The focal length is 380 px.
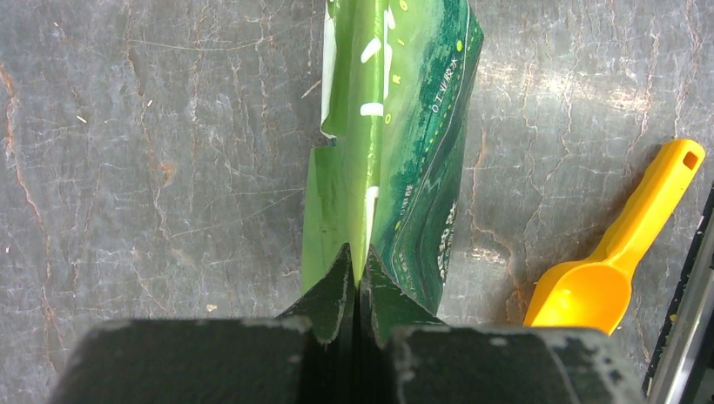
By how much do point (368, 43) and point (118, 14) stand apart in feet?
1.046

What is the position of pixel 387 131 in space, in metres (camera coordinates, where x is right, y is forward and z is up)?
(0.011, 0.133, 0.025)

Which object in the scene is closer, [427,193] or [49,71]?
[427,193]

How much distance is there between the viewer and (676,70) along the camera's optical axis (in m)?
0.283

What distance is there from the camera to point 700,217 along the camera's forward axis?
0.292 metres

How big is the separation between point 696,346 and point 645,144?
173mm

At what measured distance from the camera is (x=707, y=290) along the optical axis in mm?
296

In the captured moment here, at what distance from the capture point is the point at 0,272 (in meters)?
0.353

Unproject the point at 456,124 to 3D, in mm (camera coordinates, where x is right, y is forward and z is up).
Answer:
(46, 174, 36)

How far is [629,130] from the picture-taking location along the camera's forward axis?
290 millimetres

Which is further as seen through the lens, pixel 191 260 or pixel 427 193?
pixel 191 260

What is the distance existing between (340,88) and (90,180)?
315 mm

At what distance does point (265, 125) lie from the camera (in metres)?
0.317

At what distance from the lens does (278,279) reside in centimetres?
32.9

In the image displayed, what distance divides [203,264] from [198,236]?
0.083 ft

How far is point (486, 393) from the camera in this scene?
30 millimetres

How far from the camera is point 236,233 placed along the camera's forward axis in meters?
0.328

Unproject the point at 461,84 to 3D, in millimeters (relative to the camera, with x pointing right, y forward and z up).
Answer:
(47, 167, 53)

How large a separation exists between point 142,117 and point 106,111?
3.3 cm

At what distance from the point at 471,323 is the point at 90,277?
1.132 feet

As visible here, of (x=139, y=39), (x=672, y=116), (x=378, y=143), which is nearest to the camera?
(x=378, y=143)

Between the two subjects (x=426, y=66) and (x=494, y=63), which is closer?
(x=426, y=66)

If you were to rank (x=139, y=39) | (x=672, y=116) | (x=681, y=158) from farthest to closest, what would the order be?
(x=139, y=39) → (x=672, y=116) → (x=681, y=158)
